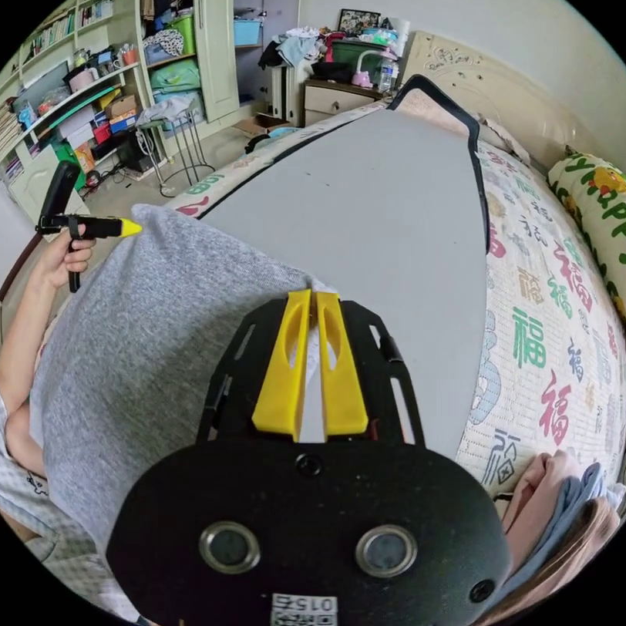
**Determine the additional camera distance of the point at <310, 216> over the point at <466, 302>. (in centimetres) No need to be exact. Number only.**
6

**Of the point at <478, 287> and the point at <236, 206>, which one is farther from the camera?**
point at <236, 206>

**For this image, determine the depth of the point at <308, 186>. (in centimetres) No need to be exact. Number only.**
38

